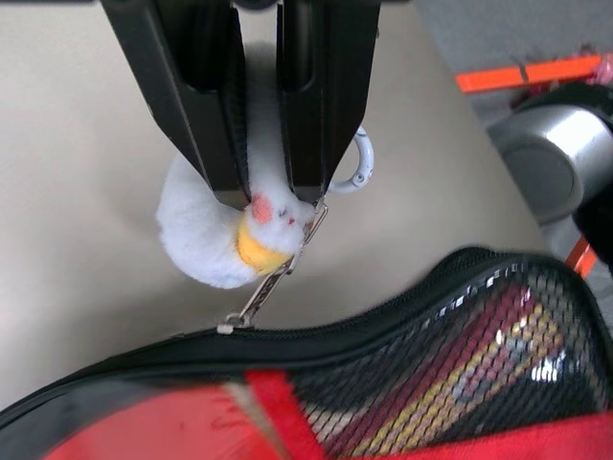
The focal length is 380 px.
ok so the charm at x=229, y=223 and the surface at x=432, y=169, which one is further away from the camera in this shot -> The surface at x=432, y=169
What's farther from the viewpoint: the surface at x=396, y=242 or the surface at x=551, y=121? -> The surface at x=551, y=121
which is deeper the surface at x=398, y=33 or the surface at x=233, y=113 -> The surface at x=398, y=33
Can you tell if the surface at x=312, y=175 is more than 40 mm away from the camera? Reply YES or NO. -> YES
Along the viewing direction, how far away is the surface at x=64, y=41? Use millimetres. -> 165 mm
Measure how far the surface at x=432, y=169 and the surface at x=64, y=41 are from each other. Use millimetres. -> 175 mm
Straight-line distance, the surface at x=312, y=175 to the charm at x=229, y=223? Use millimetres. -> 30 mm
